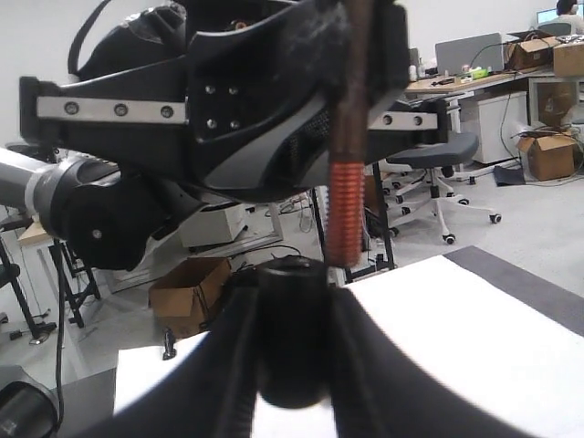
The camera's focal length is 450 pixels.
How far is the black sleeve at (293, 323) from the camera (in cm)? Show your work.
Real size ≈ 3.5 cm
Edge pixels: (293, 256), (293, 408)
Apparent size = 408 - 256 = 152 px
Distance from the camera = focal length · real size / apparent size = 450 · 3.5 / 152 = 10.4 cm
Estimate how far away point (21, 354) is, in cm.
252.2
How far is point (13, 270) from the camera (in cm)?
261.4
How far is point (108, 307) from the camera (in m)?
2.829
